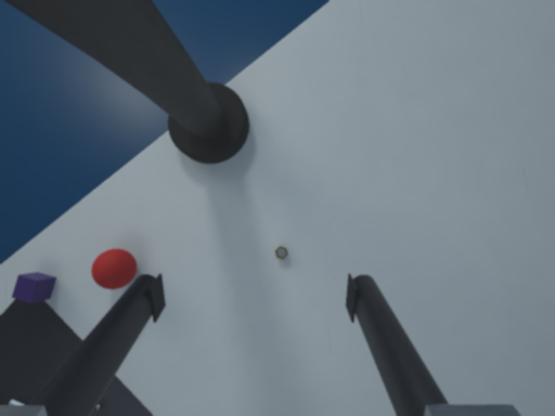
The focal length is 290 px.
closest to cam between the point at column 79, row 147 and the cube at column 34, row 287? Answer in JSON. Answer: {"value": "cube at column 34, row 287"}
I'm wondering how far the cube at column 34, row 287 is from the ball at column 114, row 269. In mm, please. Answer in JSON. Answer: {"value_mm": 101}
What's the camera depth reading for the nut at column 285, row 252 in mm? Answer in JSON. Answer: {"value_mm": 316}
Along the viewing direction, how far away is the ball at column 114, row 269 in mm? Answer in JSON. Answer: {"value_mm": 295}
